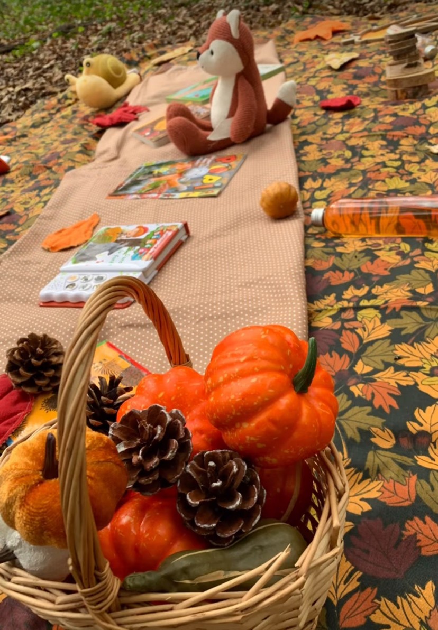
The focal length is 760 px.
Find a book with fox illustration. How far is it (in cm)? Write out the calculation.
Position in the image: (114, 260)
Opposite edges: (39, 297), (187, 226)
Size in the image = sqrt((187 - 39)^2 + (297 - 226)^2) = 164 px
True size ≈ 21.9 cm
Depth = focal length * true size / size in the image = 760 * 21.9 / 164 = 101.5 cm
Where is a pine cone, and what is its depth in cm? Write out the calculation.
Position in the image: (219, 496)
Opposite edges: (209, 450), (230, 542)
Size in the image = sqrt((230 - 209)^2 + (542 - 450)^2) = 94 px
True size ≈ 6.6 cm
Depth = focal length * true size / size in the image = 760 * 6.6 / 94 = 53.4 cm
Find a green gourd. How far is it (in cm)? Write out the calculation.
Position in the image: (221, 562)
Opposite edges: (126, 590), (303, 539)
Size in the image = sqrt((303 - 126)^2 + (590 - 539)^2) = 184 px
True size ≈ 12.4 cm
Depth = focal length * true size / size in the image = 760 * 12.4 / 184 = 51.2 cm
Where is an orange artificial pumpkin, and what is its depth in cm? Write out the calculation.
Position in the image: (270, 396)
Opposite edges: (234, 332), (306, 457)
Size in the image = sqrt((306 - 234)^2 + (457 - 332)^2) = 144 px
True size ≈ 10.4 cm
Depth = focal length * true size / size in the image = 760 * 10.4 / 144 = 54.9 cm
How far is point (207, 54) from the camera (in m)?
1.254
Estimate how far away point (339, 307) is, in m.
0.884
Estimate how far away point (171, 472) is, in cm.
54.5
